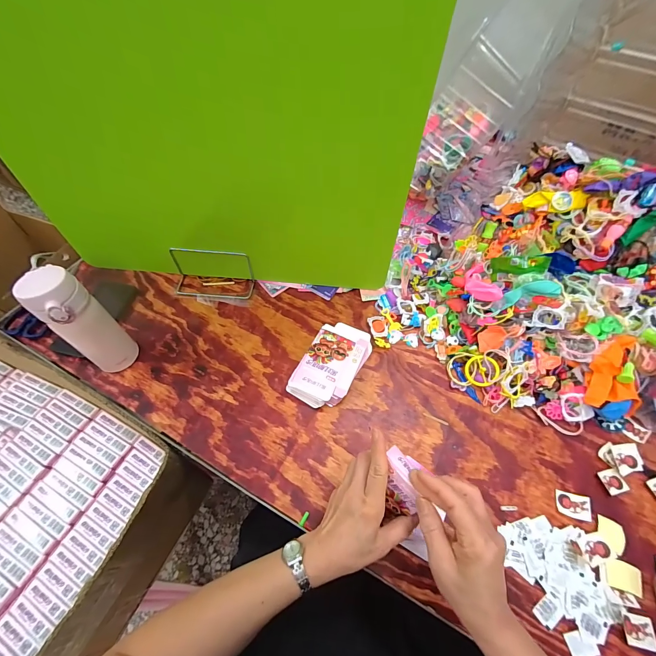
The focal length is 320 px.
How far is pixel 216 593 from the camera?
0.302 m

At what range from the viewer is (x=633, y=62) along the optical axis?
1.715 ft

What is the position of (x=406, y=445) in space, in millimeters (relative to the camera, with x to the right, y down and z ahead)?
(117, 178, 481)

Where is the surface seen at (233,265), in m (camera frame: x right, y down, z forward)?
(-0.183, -0.118, 0.627)

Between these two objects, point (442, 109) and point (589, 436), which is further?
point (442, 109)

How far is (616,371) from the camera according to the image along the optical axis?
479 mm

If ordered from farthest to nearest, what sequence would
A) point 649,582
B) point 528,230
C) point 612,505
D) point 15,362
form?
point 15,362 > point 528,230 > point 612,505 > point 649,582

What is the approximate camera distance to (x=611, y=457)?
47.7 cm

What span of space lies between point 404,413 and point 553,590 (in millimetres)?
268

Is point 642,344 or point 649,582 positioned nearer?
point 649,582

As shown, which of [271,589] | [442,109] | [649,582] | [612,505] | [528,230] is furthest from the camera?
[442,109]

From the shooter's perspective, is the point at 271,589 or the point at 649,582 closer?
the point at 271,589

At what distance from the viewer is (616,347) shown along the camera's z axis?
0.487 meters

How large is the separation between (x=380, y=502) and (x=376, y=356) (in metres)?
0.271

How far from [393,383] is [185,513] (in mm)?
426

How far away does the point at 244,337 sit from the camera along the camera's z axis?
1.930 feet

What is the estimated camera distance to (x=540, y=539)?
413 millimetres

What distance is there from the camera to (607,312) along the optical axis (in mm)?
499

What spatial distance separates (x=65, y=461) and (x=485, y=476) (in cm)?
65.5

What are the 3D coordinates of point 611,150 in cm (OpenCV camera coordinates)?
(64.9, -40.4, 78.3)

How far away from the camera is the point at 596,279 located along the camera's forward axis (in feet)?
1.713

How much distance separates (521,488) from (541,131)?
617 mm

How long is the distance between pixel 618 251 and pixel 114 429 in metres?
0.879
